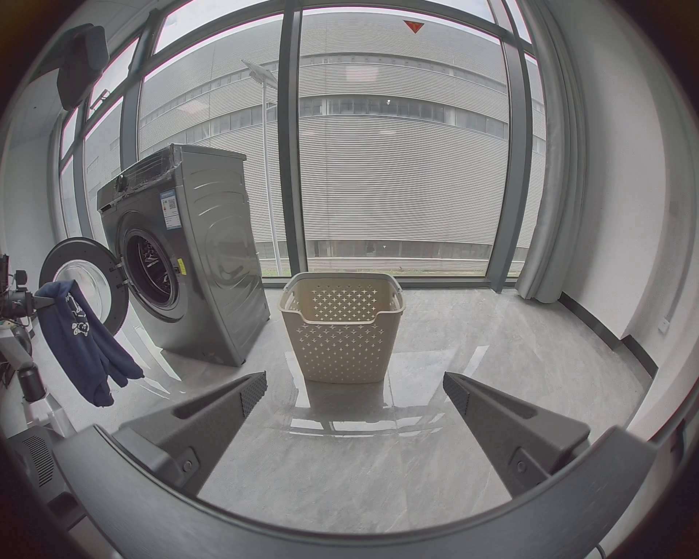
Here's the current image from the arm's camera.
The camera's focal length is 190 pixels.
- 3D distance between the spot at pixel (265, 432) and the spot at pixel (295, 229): 98.2 cm
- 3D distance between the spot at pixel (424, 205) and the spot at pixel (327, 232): 67.0 cm
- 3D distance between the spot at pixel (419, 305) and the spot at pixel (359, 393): 68.4 cm
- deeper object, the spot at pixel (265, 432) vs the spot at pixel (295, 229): The spot at pixel (295, 229)
